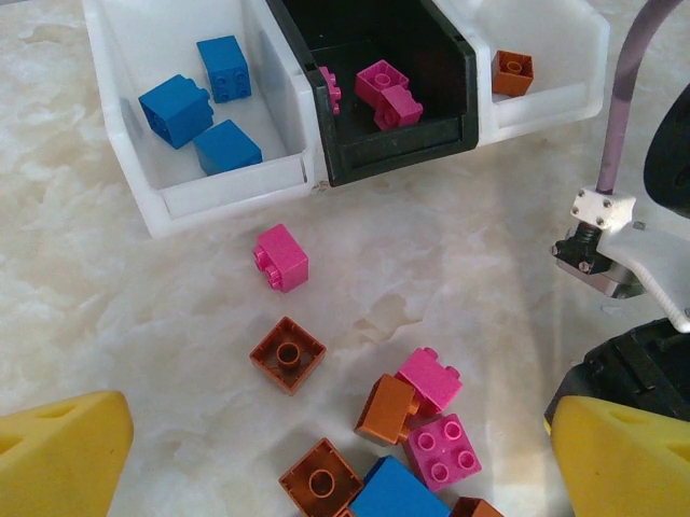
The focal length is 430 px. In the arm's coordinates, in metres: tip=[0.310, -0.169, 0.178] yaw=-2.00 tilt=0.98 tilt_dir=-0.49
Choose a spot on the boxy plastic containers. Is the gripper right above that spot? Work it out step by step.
Boxy plastic containers: at (162, 205)
Spot straight below the gripper: (311, 466)
Gap right in the picture ~ -0.099 m
Gap up in the picture ~ 0.142 m
Picture right, in the arm's axes = (cos(yaw), sin(yaw)) = (cos(-2.00), sin(-2.00)) = (-0.416, -0.909)
Picture up, in the arm's axes = (-sin(yaw), cos(yaw)) = (0.909, -0.416)
Move = gap right * picture right + gap up * picture up = -0.099 * (-0.416, -0.909) + 0.142 * (0.909, -0.416) = (0.170, 0.031) m
Goal = tip + move = (0.310, -0.169) + (0.170, 0.031) = (0.480, -0.138) m
Length of the move = sqrt(0.170**2 + 0.031**2) = 0.173 m
Lined up (within 0.02 m)? 0.173 >= 0.02, so no
